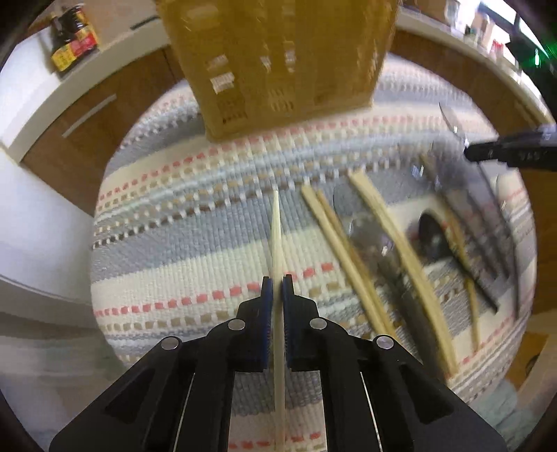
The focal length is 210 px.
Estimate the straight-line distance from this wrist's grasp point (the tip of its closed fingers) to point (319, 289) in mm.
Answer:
30

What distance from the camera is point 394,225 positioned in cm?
15.2

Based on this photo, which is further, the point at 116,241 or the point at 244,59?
the point at 116,241

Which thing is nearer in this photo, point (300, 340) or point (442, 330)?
point (300, 340)

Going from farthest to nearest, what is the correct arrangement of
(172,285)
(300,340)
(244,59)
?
(172,285), (244,59), (300,340)

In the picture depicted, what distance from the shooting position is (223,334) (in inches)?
2.82

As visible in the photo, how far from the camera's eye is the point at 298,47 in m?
0.114

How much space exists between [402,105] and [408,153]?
0.088m

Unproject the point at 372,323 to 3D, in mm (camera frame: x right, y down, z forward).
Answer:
(65, 64, 129)

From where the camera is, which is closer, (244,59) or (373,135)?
(244,59)

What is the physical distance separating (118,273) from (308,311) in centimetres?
16.8

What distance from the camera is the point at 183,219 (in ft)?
0.539

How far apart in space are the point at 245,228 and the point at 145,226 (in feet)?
0.309

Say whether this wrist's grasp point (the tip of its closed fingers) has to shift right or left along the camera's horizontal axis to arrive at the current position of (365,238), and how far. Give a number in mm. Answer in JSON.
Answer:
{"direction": "right", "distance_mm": 64}

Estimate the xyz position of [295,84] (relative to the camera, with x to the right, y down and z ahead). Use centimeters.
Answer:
(1.4, -12.3, 15.0)

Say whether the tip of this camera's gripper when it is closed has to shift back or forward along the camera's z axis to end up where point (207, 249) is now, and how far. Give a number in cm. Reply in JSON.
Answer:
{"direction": "forward", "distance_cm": 2.4}

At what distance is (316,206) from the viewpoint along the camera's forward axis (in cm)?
16.1

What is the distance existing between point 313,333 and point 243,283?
0.257 ft

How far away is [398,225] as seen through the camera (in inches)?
5.99

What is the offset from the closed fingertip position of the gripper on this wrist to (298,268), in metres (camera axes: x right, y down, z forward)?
(0.014, -0.009, 0.016)

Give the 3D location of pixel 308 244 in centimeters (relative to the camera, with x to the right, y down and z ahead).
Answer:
(2.1, 1.0, 15.2)

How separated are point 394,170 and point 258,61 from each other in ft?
0.483

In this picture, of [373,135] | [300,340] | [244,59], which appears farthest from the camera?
[373,135]

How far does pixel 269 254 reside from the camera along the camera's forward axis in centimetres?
15.1

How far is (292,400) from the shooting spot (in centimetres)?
11.4

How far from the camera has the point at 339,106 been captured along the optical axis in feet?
0.611

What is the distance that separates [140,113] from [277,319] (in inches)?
16.21
